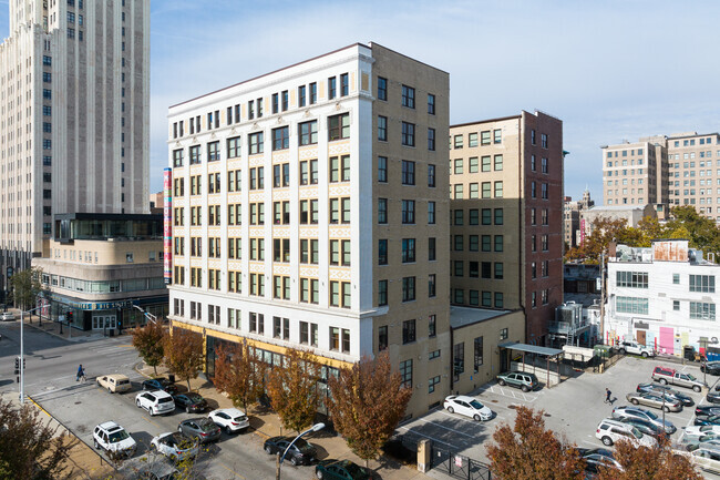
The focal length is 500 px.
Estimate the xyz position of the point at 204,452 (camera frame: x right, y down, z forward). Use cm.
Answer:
(-1092, 1493, 3512)

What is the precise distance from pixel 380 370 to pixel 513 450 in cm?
1059

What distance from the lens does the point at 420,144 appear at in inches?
1742

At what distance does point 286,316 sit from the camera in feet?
147

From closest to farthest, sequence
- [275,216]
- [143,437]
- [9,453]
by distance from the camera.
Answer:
[9,453], [143,437], [275,216]

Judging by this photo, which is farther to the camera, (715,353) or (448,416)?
(715,353)

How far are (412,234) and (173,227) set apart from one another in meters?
31.2

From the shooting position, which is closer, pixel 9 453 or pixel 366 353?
pixel 9 453

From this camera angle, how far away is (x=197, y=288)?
55.5 meters

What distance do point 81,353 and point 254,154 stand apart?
1547 inches

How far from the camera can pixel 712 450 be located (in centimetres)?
3412

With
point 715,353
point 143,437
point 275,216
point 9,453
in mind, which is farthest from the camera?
point 715,353

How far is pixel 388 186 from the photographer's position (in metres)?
41.2

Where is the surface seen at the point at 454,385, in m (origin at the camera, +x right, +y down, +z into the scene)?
(8.96, 13.73, 47.34)

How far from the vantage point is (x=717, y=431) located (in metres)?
36.9

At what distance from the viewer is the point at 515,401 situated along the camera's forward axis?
1828 inches

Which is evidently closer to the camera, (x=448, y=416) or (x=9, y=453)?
(x=9, y=453)

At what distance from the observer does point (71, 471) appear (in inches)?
1196

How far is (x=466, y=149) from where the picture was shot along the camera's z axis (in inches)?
2493

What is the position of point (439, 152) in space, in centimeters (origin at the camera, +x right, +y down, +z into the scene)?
(730, -806, 4612)

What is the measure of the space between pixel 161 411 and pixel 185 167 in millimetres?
27231

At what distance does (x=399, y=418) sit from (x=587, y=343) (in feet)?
157

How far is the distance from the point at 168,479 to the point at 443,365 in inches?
1005
